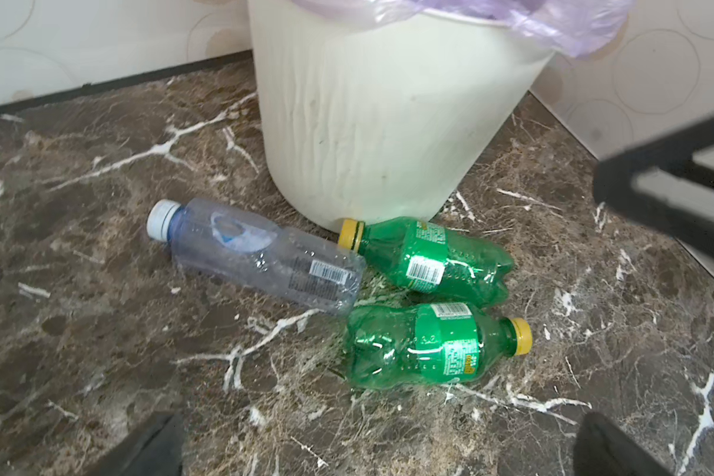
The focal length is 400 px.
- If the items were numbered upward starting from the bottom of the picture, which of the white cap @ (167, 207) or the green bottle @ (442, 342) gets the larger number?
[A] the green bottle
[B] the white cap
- [B] the white cap
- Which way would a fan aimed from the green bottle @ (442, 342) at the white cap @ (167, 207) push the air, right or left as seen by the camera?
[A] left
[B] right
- [A] left
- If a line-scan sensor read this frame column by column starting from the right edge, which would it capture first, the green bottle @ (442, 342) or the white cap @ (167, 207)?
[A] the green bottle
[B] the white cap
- [A] the green bottle
